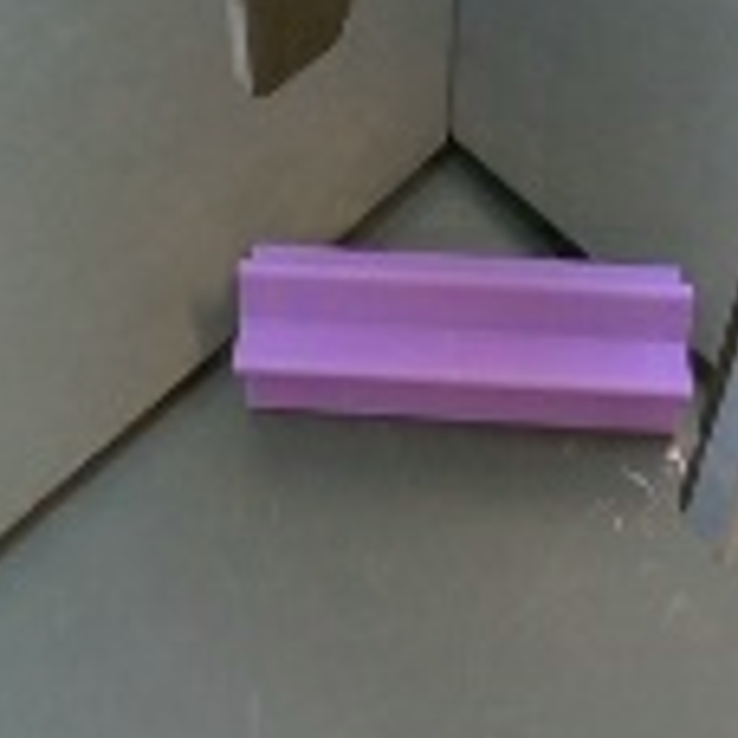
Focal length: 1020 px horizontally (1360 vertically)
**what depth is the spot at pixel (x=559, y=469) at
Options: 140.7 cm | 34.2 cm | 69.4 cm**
34.2 cm

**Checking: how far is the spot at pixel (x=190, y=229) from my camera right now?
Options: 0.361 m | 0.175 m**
0.361 m

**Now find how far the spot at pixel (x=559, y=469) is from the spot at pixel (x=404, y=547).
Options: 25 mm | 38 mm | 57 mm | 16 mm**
57 mm

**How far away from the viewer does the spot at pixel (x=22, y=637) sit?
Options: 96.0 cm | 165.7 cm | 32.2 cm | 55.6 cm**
32.2 cm

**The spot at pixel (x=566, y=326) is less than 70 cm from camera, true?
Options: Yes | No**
Yes

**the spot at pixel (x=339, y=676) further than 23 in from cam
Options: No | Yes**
No

